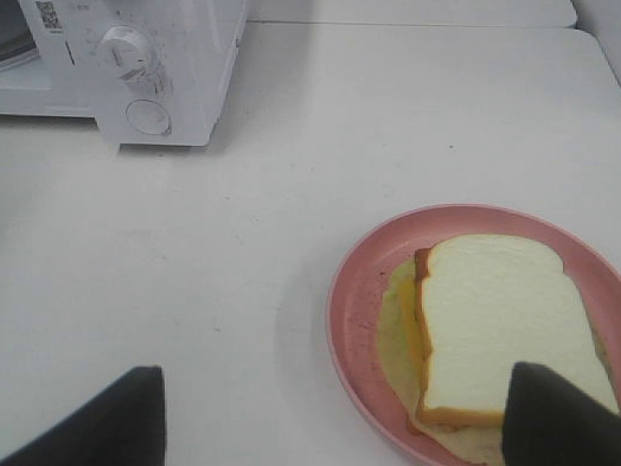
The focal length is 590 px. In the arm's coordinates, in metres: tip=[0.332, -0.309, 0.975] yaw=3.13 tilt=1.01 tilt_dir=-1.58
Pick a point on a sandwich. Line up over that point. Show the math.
Sandwich: pixel (495, 336)
Going straight down, the gripper lands: below the picture
Gap right in the picture ≈ 0.103 m
Gap up in the picture ≈ 0.127 m
Picture right, in the arm's axes = (cos(yaw), sin(yaw)) = (cos(3.13), sin(3.13)) = (-1.000, 0.012)
Picture up, in the arm's axes = (-sin(yaw), cos(yaw)) = (-0.012, -1.000)
Move = gap right · picture right + gap up · picture up = 0.103 · (-1.000, 0.012) + 0.127 · (-0.012, -1.000) = (-0.105, -0.126) m
Goal = tip + move = (0.332, -0.309) + (-0.105, -0.126) = (0.227, -0.435) m
Length of the move = √((-0.105)² + (-0.126)²) = 0.164 m
Lined up to begin with (within 0.02 m)? 0.164 ≥ 0.02, so no
